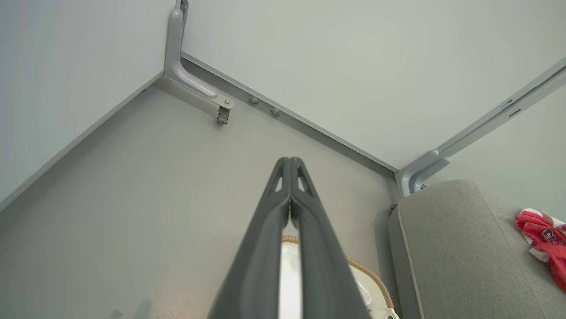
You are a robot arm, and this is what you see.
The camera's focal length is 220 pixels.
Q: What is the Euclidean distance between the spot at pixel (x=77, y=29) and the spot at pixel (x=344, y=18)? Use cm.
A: about 59.7 centimetres
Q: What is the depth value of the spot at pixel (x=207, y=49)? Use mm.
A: about 721 millimetres
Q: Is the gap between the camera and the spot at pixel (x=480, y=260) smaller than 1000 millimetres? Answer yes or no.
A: yes
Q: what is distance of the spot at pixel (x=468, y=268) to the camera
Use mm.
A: about 452 millimetres
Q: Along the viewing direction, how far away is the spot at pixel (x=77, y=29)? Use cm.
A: about 30.0 centimetres
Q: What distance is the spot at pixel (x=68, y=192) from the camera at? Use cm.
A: about 43.1 centimetres
